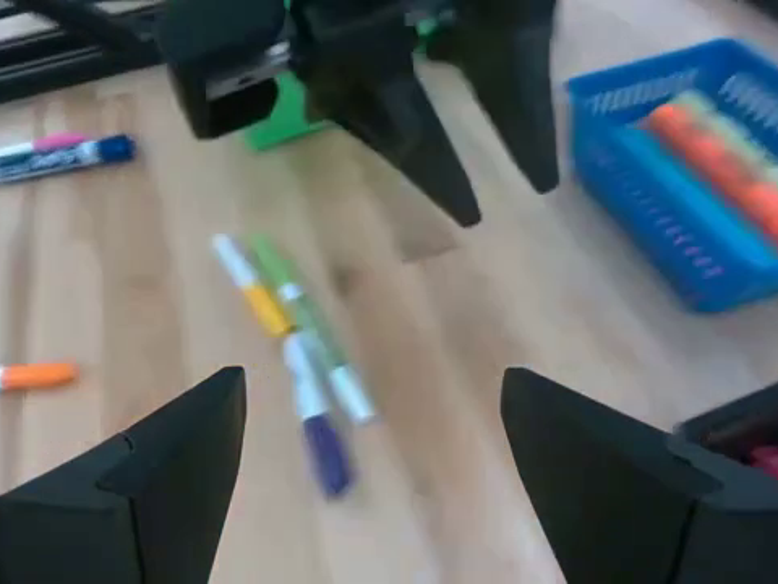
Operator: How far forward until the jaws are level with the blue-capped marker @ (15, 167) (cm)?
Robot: 28.9 cm
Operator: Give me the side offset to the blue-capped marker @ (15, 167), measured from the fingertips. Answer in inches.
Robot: 9.2 in left
